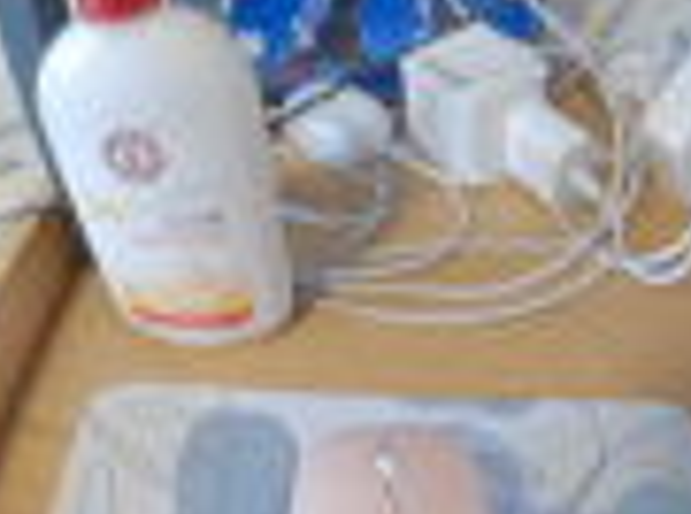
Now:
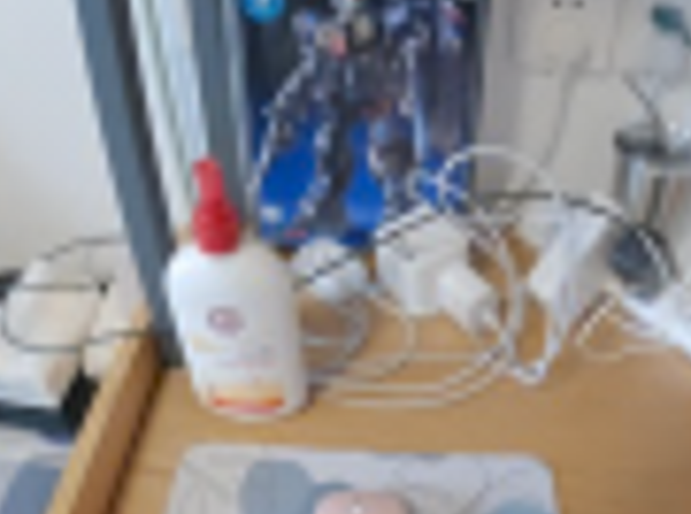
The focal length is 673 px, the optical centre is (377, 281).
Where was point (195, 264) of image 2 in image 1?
[80, 55]
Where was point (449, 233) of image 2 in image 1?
[517, 56]
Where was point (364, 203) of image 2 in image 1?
[386, 20]
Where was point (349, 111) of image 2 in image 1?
out of view
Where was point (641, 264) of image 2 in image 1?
out of view
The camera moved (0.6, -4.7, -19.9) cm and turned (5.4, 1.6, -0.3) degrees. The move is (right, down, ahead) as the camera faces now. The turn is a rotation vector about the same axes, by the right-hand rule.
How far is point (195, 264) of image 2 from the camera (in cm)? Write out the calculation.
In image 1: (80, 55)
Lens distortion: too large to triangulate
Depth by eye ≈ 39.9 cm
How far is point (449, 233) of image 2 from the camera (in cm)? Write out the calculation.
In image 1: (517, 56)
Lens distortion: too large to triangulate
Depth by eye ≈ 55.3 cm
